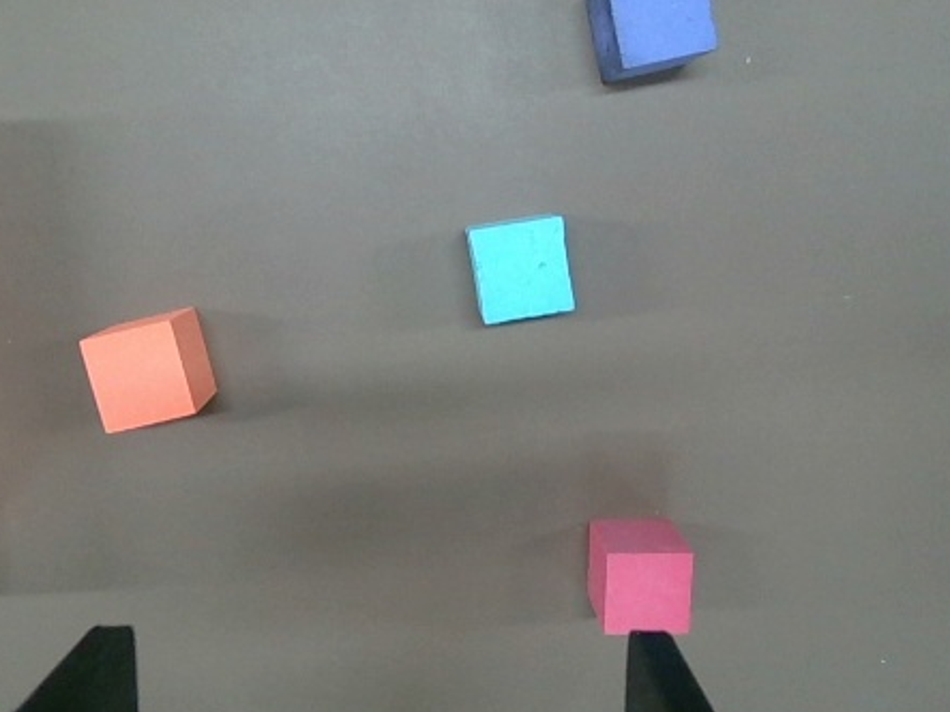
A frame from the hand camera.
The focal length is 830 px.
sideways move to the block seen at column 153, row 378 (meters; use signs: + is right)	-0.170
the light blue foam cube seen at column 520, row 256 alignment move from the gripper axis (meters; count right and down as positive)	[0.060, -0.080]
forward gap from the jaw tips along the approach axis to the light blue foam cube seen at column 520, row 256 (meters)	0.358
the block seen at column 153, row 378 up/down offset (gripper frame) (meters; positive means down)	-0.003
the block seen at column 153, row 378 depth along approach from the gripper tips (meters)	0.360
